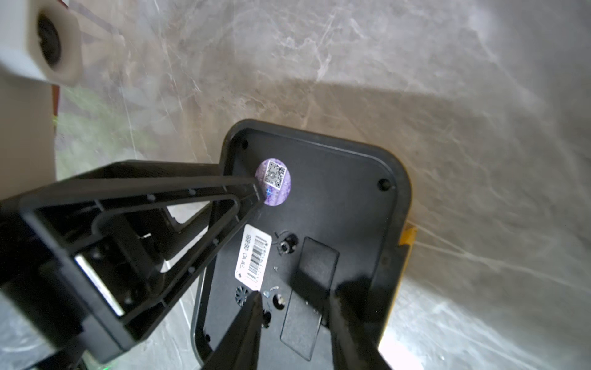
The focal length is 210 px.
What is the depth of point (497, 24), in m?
0.093
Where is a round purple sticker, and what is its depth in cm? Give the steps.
Position in the image: (274, 178)
Opposite edges: (266, 159), (282, 203)
Span in pixels = sqrt((282 - 266)**2 + (203 - 159)**2) = 47 px
Real span ~ 2.3 cm
Distance = focal length * real span / span in pixels = 210 * 2.3 / 47 = 10.3 cm
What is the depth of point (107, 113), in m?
0.275
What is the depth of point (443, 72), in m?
0.103
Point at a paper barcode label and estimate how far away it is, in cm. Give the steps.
Position in the image: (255, 247)
Opposite edges: (246, 285), (259, 229)
Span in pixels = sqrt((259 - 246)**2 + (285 - 229)**2) = 57 px
Real span ~ 3.2 cm
Distance = focal length * real span / span in pixels = 210 * 3.2 / 57 = 11.8 cm
